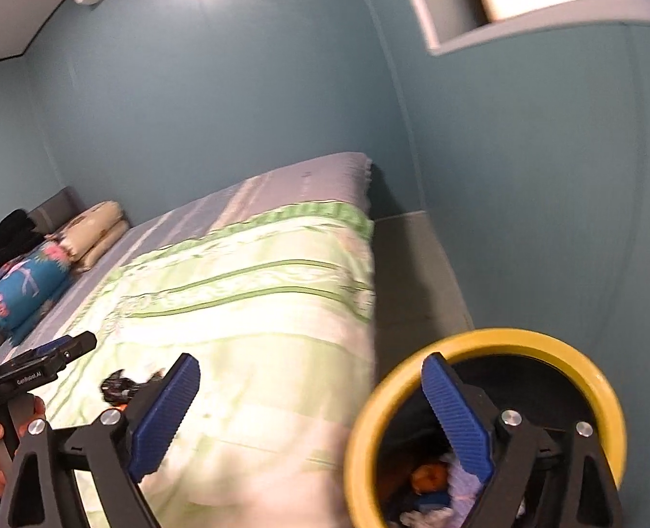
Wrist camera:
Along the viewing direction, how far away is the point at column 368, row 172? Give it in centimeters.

~143.8 centimeters

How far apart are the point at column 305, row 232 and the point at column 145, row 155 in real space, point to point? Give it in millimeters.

~1679 millimeters

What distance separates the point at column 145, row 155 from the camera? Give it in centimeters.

~166.1 centimeters

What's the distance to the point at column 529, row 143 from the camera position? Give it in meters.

~0.335 meters

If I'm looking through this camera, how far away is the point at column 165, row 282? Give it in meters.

~0.744 meters

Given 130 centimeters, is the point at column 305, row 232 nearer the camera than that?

Yes

